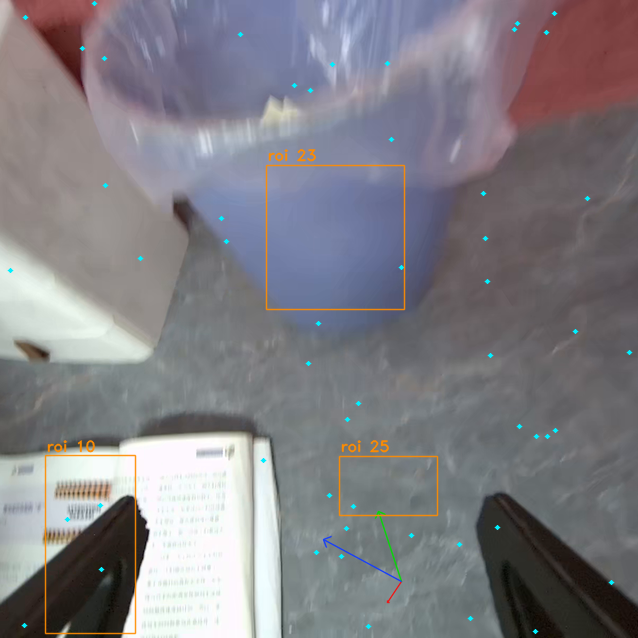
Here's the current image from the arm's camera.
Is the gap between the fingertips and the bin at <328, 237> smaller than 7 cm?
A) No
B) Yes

A

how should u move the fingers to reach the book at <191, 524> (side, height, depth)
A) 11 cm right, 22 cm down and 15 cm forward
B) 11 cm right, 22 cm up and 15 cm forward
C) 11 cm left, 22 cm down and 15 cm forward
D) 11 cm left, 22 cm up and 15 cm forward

C

